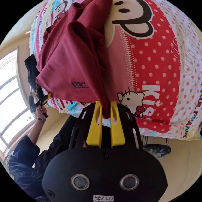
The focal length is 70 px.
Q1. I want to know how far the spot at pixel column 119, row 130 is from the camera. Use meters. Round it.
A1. 0.07 m

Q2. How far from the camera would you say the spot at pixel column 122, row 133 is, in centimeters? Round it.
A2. 6 cm

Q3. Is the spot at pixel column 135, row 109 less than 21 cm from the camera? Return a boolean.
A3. true

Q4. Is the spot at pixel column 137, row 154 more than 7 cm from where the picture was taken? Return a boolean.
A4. false

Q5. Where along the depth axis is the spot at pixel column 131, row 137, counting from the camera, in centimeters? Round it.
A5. 6 cm

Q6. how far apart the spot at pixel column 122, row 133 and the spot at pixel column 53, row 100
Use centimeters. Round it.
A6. 49 cm

